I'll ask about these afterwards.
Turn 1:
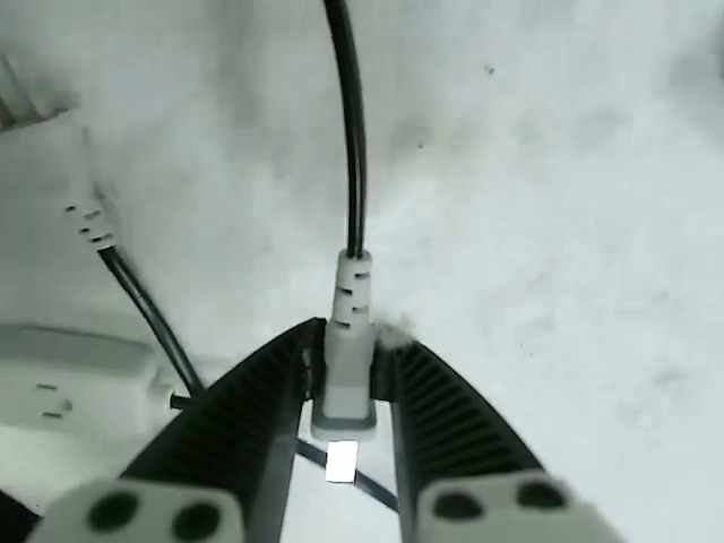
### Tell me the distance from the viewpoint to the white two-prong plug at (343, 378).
~0.118 metres.

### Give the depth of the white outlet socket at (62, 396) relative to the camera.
~0.160 metres.

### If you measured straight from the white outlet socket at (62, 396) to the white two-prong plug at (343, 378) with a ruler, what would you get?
~0.101 metres.

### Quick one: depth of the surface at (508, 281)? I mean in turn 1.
~0.157 metres.

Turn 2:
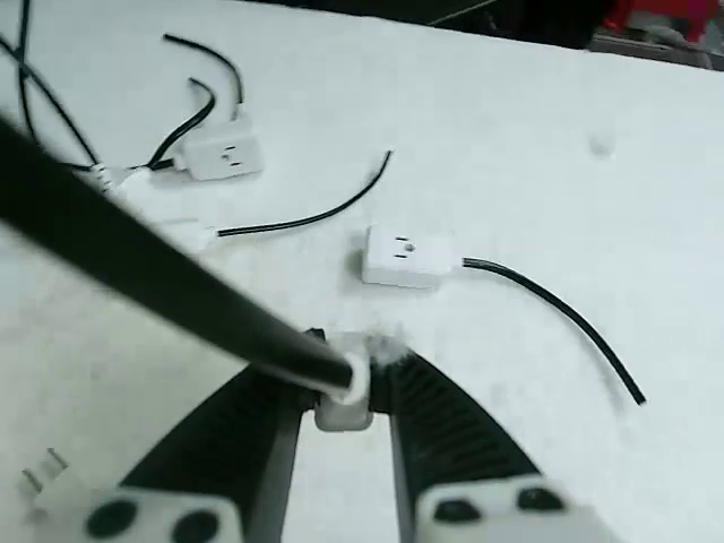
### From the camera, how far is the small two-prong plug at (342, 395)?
~0.117 metres.

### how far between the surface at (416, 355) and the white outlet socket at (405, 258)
~0.162 metres.

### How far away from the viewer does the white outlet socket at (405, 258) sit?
~0.283 metres.

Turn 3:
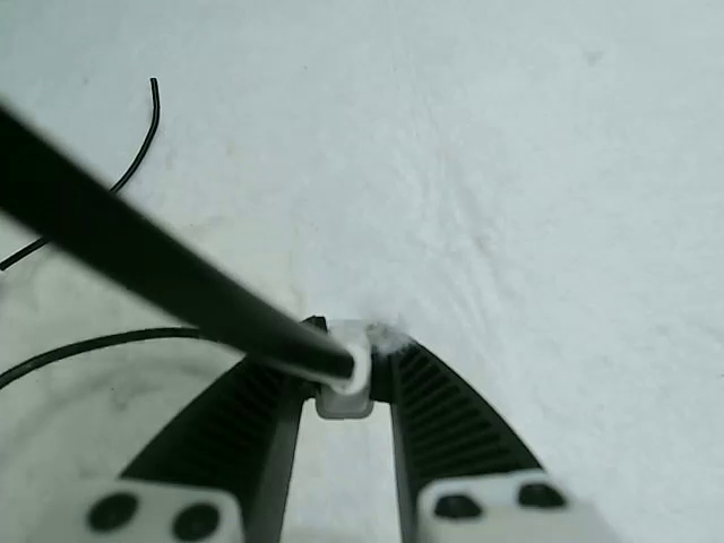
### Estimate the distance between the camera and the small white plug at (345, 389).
~0.119 metres.

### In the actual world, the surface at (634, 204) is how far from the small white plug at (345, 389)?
~0.194 metres.

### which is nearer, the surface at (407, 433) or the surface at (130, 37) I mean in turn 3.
The surface at (407, 433).

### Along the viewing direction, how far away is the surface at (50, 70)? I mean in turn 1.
~0.129 metres.

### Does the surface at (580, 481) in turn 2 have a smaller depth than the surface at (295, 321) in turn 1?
No.

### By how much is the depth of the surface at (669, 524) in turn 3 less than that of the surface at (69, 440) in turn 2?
0.042 metres.

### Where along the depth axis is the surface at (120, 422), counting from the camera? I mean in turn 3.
~0.231 metres.

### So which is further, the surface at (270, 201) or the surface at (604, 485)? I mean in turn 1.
The surface at (604, 485).

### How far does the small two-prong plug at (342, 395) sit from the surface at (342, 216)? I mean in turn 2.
~0.215 metres.

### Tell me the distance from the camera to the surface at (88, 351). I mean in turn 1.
~0.167 metres.

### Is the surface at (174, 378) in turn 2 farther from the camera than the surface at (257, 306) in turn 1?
Yes.

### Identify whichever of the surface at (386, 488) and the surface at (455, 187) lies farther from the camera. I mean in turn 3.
The surface at (455, 187).

